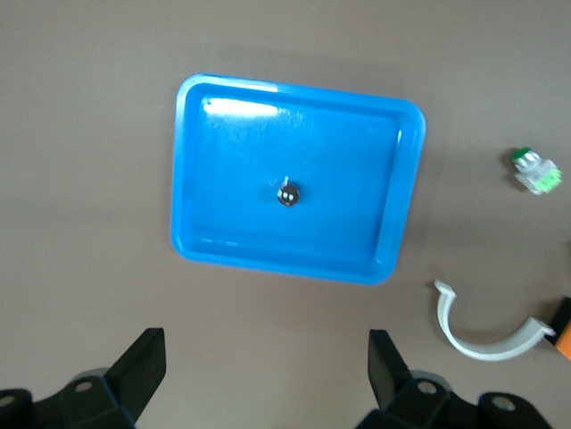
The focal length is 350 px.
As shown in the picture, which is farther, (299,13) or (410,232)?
(410,232)

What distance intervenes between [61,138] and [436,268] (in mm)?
598

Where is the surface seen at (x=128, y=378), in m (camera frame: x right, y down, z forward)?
(-0.055, 0.055, 0.117)

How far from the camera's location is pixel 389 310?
55.8cm

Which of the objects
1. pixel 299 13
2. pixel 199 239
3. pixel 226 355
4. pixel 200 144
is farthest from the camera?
pixel 226 355

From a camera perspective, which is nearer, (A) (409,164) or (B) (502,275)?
(A) (409,164)

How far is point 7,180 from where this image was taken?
52.1 centimetres

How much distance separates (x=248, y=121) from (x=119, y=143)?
192mm

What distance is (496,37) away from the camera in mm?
450

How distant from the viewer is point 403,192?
48.1 centimetres

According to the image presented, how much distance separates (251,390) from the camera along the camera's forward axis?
607 millimetres

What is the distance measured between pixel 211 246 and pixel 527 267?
1.606 feet

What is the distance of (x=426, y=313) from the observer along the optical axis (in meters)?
0.557

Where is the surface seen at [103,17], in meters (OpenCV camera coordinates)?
(-0.248, -0.269, 0.459)

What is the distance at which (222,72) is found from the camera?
0.473m

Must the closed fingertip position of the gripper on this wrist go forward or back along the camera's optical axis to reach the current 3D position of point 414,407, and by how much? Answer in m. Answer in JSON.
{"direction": "back", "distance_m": 0.069}

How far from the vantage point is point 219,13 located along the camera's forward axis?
45.4 cm

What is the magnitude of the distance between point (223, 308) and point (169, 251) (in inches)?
5.00

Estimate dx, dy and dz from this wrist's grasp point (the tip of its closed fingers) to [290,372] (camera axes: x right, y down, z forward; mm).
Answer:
(14, 203, 430)

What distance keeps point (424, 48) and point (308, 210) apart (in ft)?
0.882

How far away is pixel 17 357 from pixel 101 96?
0.484m

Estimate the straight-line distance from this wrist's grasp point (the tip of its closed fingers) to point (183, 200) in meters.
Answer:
0.373

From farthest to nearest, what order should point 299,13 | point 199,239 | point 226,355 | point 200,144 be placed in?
point 226,355 → point 199,239 → point 200,144 → point 299,13

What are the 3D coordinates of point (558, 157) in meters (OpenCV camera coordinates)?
(0.383, -0.086, 0.487)

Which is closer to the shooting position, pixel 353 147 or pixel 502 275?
pixel 353 147

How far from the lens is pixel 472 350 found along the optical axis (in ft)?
1.810

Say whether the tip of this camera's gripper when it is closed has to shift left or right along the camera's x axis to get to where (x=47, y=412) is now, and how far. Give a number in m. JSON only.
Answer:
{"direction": "left", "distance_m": 0.060}
